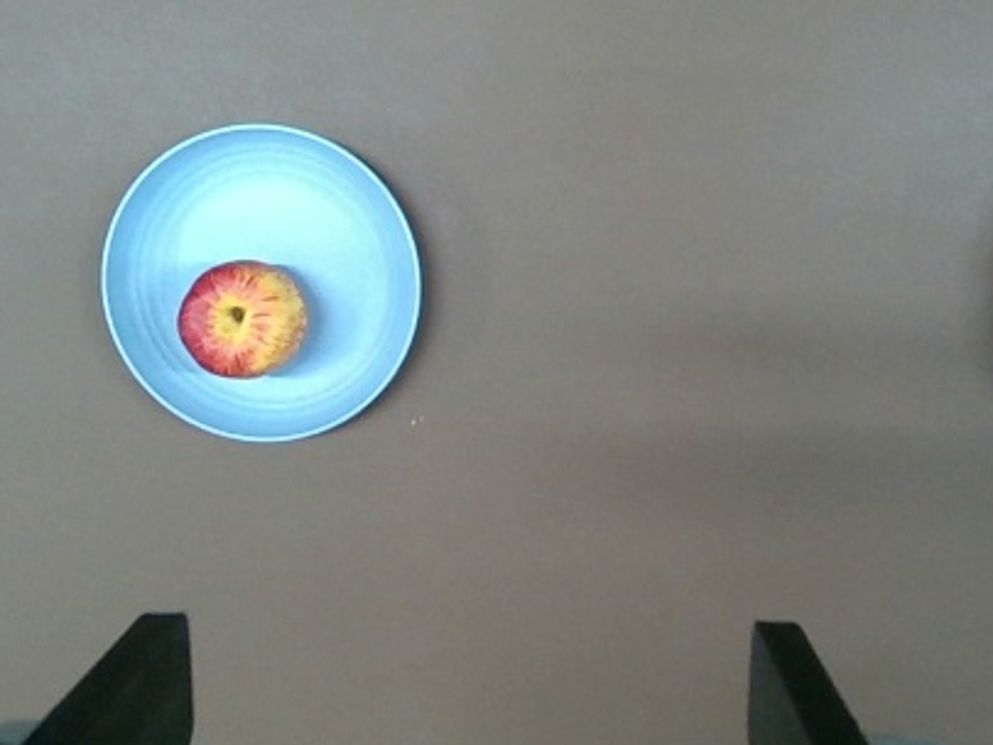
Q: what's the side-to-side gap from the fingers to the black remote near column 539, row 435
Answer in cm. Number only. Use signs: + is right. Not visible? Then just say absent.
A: absent
Q: What is the remaining forward travel for the fingers to reach the apple? Answer in cm. Number only. Not visible? Then just say absent.
A: 39.4
